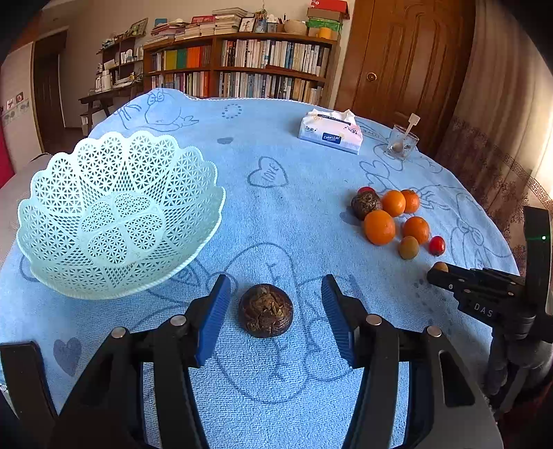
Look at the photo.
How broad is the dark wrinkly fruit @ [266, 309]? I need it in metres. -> 0.039 meters.
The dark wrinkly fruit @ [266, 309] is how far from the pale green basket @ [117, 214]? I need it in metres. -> 0.184 meters.
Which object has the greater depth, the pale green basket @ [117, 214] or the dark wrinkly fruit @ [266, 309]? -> The pale green basket.
